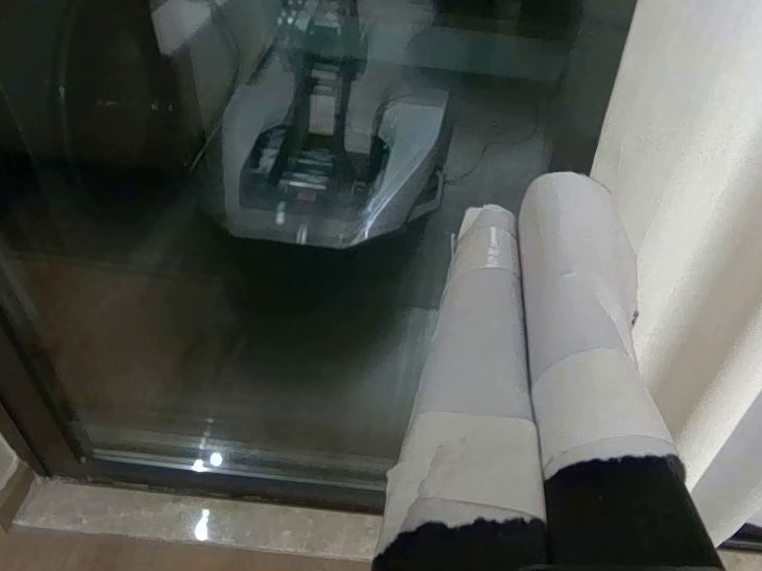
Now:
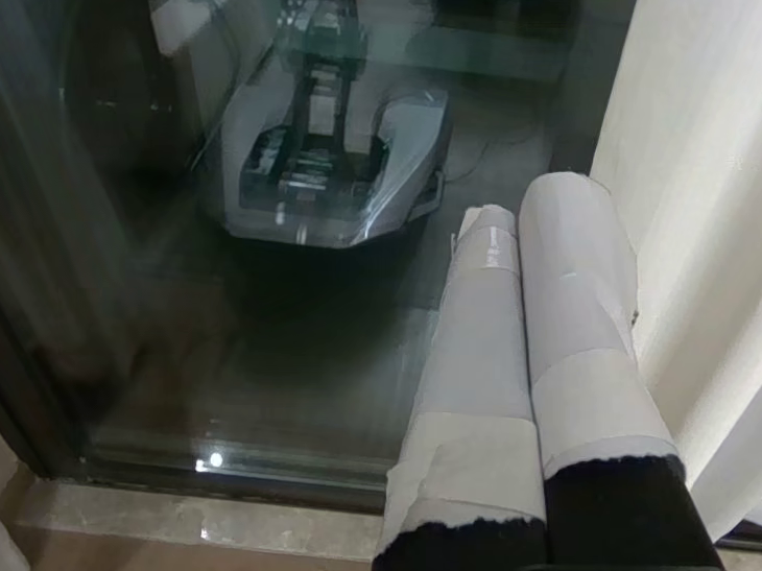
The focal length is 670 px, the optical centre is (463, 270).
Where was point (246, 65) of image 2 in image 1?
[247, 64]
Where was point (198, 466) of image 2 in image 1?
[198, 465]
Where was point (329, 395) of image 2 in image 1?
[329, 395]
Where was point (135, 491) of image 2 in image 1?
[134, 490]
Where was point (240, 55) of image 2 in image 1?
[240, 55]
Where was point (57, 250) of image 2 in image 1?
[57, 249]
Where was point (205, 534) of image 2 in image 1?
[204, 534]
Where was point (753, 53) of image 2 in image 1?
[755, 54]
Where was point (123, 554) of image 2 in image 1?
[122, 554]
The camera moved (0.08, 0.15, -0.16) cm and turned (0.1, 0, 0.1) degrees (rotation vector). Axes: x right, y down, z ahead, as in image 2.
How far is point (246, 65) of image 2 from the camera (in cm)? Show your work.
Same point in image 1: (247, 64)
Lens distortion: small
Without the rotation = (247, 64) rotated by (-0.1, 0, -0.1) degrees = (247, 66)
Disparity in x = 247 - 246 = 1 px, too small to triangulate
Depth: about 64.5 cm
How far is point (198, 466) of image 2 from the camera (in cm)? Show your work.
Same point in image 1: (198, 465)
Lens distortion: small
Without the rotation = (198, 465) rotated by (-0.1, 0, -0.1) degrees = (198, 467)
Disparity in y = 467 - 466 = 1 px, too small to triangulate
Depth: about 119.2 cm
